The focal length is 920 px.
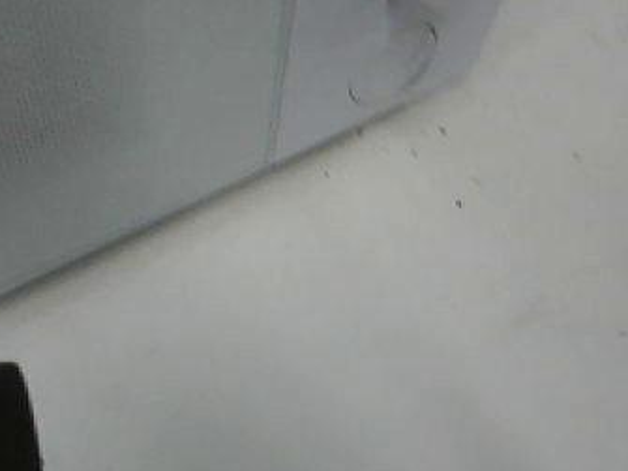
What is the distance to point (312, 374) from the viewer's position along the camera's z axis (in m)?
0.305

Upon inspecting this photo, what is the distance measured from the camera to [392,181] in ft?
1.148

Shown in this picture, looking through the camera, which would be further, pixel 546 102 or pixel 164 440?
pixel 546 102

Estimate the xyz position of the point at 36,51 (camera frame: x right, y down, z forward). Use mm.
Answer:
(-63, -42, 219)

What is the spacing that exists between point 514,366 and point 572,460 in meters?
0.036

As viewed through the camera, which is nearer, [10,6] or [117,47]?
[10,6]

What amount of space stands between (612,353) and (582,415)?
2.7 centimetres

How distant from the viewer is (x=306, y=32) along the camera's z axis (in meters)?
0.265

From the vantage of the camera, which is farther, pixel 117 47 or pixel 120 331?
pixel 120 331

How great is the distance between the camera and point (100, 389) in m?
0.296

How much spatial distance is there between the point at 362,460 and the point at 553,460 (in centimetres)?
6.3

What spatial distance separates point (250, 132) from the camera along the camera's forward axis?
29.9cm

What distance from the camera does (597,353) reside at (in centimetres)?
31.9

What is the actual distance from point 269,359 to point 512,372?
83mm

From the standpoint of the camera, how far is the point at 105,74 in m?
0.239

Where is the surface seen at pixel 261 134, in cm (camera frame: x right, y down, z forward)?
(-1.7, -3.3, 30.4)

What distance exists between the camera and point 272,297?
1.045 ft

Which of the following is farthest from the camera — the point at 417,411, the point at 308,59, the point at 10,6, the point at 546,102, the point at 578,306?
the point at 546,102

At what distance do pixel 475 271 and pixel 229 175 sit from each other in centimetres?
9.4

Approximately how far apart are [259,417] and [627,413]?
0.405ft

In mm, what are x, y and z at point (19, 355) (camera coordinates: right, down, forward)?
(-92, 38, 300)

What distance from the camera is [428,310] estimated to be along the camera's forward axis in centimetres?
32.2

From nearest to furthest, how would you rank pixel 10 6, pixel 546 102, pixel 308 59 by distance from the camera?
pixel 10 6, pixel 308 59, pixel 546 102
